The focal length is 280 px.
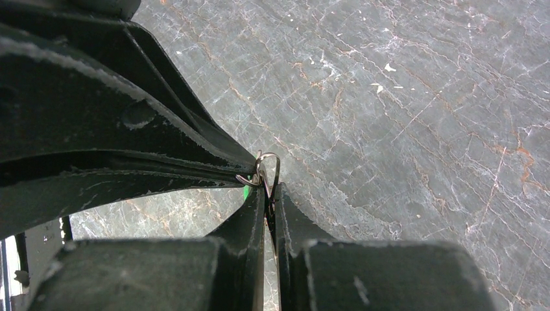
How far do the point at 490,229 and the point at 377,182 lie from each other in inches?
3.64

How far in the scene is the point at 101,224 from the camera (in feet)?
0.879

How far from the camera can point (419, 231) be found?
22.8cm

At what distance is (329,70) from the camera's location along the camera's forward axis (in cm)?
28.3

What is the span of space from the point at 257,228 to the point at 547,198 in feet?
0.860

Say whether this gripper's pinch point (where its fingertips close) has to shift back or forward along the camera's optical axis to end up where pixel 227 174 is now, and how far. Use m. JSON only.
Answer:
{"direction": "back", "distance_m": 0.030}

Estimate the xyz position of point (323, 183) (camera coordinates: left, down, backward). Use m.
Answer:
(-0.044, 0.024, -0.251)

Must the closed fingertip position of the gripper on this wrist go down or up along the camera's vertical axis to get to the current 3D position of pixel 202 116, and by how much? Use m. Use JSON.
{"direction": "up", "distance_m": 0.035}

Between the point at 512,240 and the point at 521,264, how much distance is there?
0.017m

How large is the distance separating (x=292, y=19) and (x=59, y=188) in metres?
0.300

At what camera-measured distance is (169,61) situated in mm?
118

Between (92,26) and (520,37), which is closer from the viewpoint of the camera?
(92,26)

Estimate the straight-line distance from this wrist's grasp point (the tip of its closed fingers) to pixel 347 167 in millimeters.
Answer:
123

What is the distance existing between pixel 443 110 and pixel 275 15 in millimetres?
200

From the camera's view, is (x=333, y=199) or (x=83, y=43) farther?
(x=333, y=199)

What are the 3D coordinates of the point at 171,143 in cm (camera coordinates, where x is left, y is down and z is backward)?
(3.0, -0.4, -8.3)

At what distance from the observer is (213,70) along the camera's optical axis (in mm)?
302

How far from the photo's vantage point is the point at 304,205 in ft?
0.811

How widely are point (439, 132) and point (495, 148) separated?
46mm

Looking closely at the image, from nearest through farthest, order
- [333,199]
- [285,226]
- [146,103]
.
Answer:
[146,103] → [285,226] → [333,199]

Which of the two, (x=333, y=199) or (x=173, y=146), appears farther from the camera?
(x=333, y=199)

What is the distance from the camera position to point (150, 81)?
9.9cm

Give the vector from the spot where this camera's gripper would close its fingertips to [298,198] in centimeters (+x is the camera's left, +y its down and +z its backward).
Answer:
(-2.3, 2.1, -10.0)

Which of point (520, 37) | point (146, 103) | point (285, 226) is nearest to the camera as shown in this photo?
point (146, 103)

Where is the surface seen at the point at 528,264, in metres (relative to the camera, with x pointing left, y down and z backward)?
(-0.194, 0.082, -0.211)

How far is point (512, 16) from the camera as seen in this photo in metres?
0.273

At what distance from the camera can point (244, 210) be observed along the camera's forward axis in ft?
0.338
